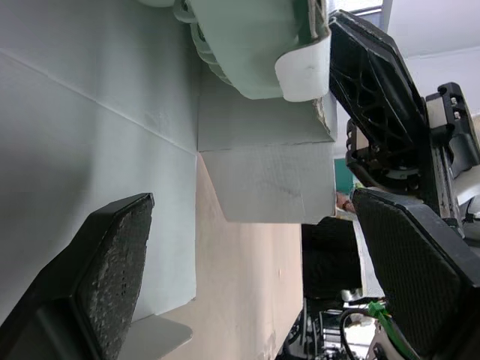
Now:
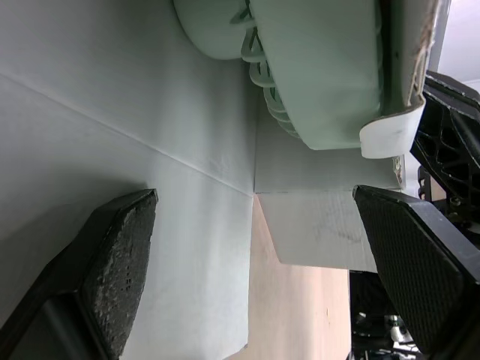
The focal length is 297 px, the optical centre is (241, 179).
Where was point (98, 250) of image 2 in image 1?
on the gripper
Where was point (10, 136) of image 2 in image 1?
out of view
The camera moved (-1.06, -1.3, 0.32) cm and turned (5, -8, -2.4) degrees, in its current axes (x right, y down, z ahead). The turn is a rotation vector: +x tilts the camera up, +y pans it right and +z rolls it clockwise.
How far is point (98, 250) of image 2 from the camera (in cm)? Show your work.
Match in image 1: it moves with the camera, so can't triangulate
Depth by eye ≈ 6.1 cm
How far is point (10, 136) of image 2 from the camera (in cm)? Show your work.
Match in image 1: out of view, so can't triangulate
Depth by eye ≈ 6.4 cm
